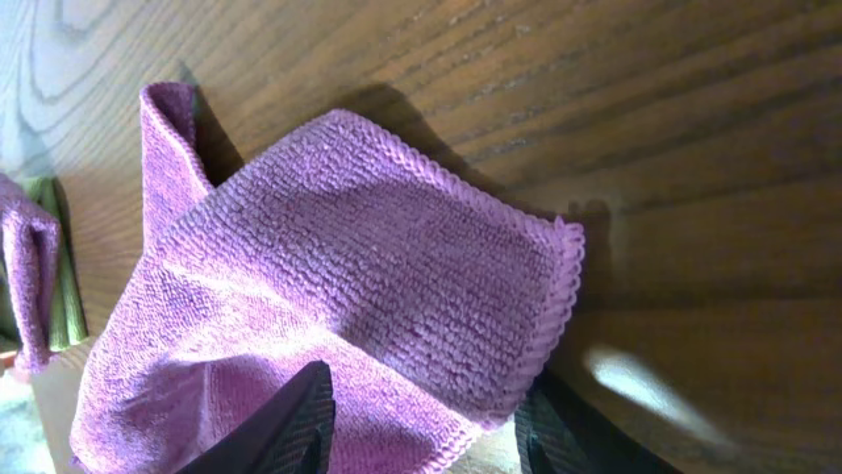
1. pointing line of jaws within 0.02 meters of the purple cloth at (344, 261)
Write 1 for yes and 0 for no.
0
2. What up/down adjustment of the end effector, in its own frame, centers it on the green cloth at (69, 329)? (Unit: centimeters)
In the tool frame, the vertical correction needed to align with the green cloth at (69, 329) is 15.9 centimeters down.
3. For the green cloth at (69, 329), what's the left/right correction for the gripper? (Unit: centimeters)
Around 30.8 centimeters to the left.
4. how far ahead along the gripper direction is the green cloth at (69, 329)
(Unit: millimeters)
Looks like 230 millimeters.
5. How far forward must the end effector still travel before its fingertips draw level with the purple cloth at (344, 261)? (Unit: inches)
0.3 inches ahead.
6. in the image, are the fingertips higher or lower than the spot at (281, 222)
The fingertips are lower in the image.
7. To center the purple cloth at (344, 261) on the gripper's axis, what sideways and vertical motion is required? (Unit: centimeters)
Shift 1.5 centimeters to the left and 2.9 centimeters up.
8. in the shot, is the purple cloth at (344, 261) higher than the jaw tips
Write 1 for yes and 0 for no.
1.
